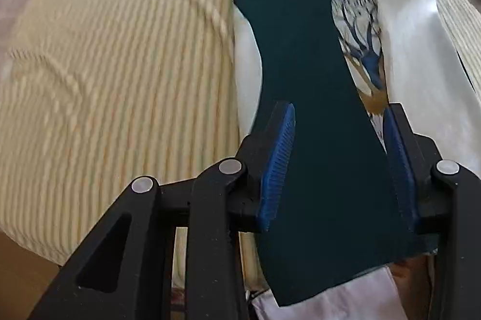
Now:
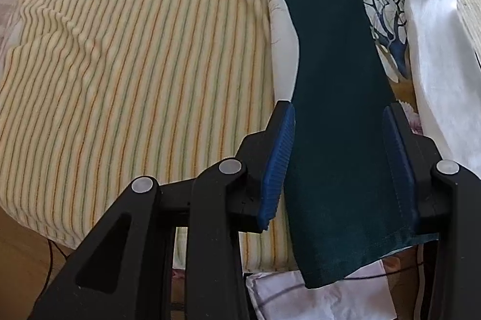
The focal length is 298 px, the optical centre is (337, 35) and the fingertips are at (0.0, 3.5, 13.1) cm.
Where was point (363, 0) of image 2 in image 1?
[332, 13]
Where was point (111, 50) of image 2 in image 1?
[89, 82]
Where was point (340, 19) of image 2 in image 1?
[307, 34]
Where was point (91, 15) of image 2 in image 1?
[71, 51]
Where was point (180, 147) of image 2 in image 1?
[152, 171]
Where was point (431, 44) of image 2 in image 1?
[408, 51]
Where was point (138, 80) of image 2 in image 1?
[113, 109]
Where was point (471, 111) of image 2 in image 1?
[455, 118]
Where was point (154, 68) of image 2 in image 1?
[127, 97]
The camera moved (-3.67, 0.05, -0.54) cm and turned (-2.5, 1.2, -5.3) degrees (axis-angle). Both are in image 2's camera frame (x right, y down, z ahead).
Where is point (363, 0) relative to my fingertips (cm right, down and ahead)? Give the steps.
In image 1: (332, 13)
Lens distortion: small
Corrected for the turn = (332, 13) rotated by (2.5, -1.2, 5.3) degrees = (328, -1)
Shift in x = 328 - 363 = -35 px
Pixels from centre = 328 - 337 = -9 px
Depth = (focal length * move right - pixels from centre * move ahead) / shift = (298 * (-3.67) - (-9) * (-0.54)) / (-35) = (-1093.66 - 4.86) / (-35) = -1098.52 / (-35) = 31.4 cm
Right of the camera = (x - centre x) * depth / focal length = (363 - 337) * 31.4 / 298 = 2.7 cm
Down from the camera = (y - centre y) * depth / focal length = (0 - 35) * 31.4 / 298 = -3.7 cm
Offset = (right, down, depth) - fingertips = (2.7, -3.7, 31.4) - (0.0, 3.5, 13.1) = (2.7, -7.2, 18.3) cm
Between the fingers? no
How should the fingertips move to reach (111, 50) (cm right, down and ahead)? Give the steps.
In image 1: (89, 82)
Lens distortion: too large to triangulate
Estimated depth: about 19.3 cm
Right of the camera: about -18.5 cm
Down from the camera: about 1.2 cm
Offset = (right, down, depth) - fingertips = (-18.5, 1.2, 19.3) - (0.0, 3.5, 13.1) = (-18.5, -2.3, 6.2) cm
Between the fingers? no
